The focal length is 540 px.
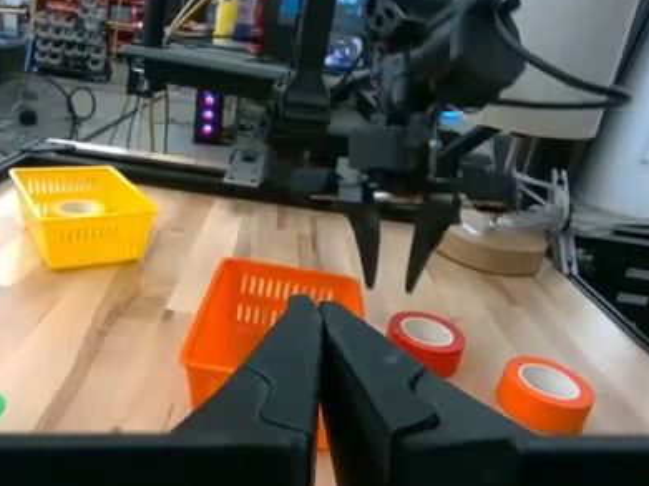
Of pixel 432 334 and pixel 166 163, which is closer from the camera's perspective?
pixel 432 334

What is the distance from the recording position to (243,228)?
0.667 meters

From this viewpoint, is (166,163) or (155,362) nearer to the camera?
(155,362)

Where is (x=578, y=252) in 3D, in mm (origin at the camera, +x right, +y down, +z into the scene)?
(350, 13, 784)

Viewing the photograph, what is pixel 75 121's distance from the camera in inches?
106.83

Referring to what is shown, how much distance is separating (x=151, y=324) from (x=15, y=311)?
11.2 centimetres

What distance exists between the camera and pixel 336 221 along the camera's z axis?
0.751m

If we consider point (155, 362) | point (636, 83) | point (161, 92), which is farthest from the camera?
point (636, 83)

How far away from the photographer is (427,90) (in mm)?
450

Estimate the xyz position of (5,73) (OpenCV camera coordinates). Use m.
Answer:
(-1.827, -0.972, 2.872)

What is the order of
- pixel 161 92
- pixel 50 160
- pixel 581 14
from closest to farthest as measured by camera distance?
1. pixel 581 14
2. pixel 50 160
3. pixel 161 92

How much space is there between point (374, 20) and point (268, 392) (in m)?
0.470

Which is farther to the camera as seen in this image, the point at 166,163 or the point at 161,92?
the point at 161,92

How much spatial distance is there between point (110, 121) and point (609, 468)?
3.407 metres

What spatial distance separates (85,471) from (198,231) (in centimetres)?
61.3

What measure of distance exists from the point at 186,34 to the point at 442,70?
3.084 feet

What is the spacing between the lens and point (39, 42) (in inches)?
134.04

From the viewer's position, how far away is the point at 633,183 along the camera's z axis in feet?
11.071

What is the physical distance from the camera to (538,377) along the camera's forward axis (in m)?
0.446

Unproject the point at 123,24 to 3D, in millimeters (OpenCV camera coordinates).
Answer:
(-1407, -1537, 3591)

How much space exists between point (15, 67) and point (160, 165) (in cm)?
279.7

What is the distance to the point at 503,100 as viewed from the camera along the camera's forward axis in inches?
21.43

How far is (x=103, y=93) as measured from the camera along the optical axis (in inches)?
138.34
